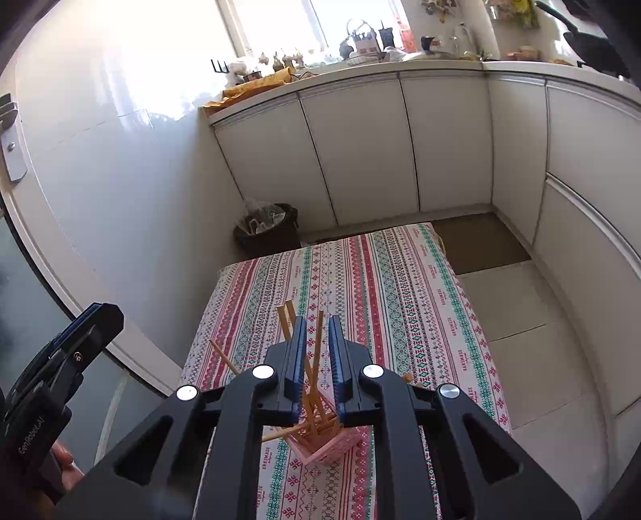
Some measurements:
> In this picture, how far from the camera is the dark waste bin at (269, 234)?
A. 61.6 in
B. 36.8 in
B
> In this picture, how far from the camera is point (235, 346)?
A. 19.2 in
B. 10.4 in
A
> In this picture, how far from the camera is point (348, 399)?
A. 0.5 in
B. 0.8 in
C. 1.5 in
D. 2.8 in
D
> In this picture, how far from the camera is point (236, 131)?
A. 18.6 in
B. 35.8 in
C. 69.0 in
B
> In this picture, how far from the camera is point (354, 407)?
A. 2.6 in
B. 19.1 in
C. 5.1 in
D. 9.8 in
A
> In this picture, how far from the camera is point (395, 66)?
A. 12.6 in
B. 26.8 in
B
